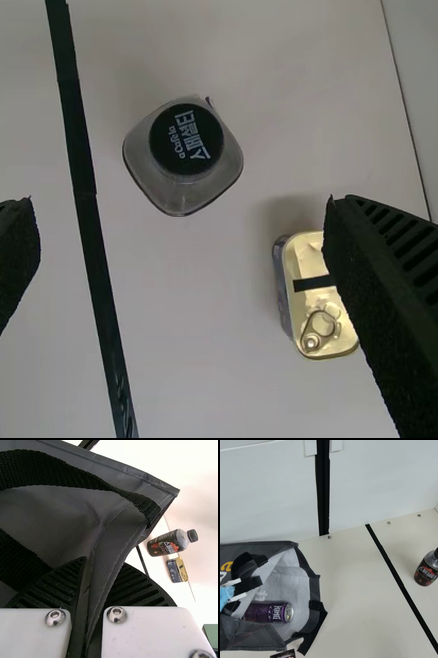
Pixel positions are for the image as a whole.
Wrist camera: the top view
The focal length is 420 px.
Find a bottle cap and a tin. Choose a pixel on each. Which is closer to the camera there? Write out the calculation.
Bottle cap: pixel (186, 140), depth ≈ 21.3 cm
Tin: pixel (311, 293), depth ≈ 33.2 cm
Depths: 21.3 < 33.2
Answer: bottle cap
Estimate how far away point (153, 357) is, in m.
0.357
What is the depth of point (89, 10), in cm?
38.3
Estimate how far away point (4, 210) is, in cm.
10.6
